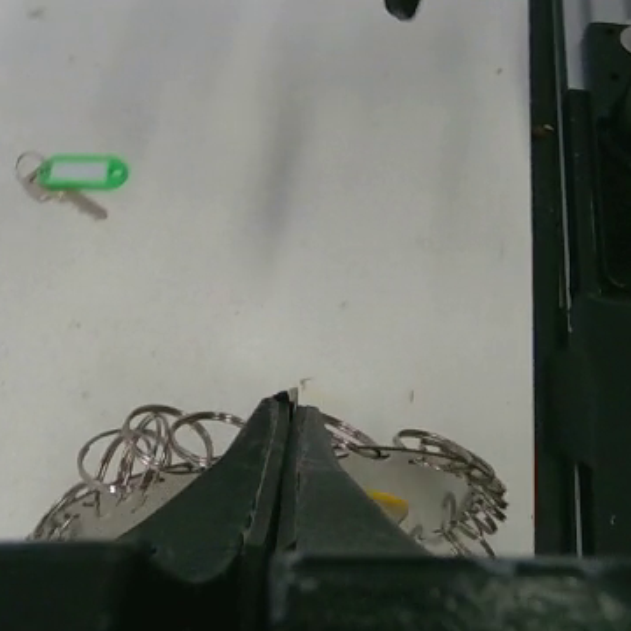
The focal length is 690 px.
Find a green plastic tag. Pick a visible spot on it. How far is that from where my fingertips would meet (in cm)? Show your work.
Where the fingertips would meet: pixel (290, 418), depth ~ 14.9 cm
Green plastic tag: pixel (65, 172), depth ~ 37.8 cm
Forward = object depth - fingertip depth = 37.8 - 14.9 = 22.9 cm
Right of the fingertips ~ -13.2 cm
Down from the fingertips ~ -10.9 cm
Straight-line distance = sqrt(forward**2 + right**2 + down**2) = sqrt(22.9**2 + (-13.2)**2 + (-10.9)**2) = 28.6 cm
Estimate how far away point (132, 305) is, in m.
0.34
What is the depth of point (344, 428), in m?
0.31
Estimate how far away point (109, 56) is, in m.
0.42
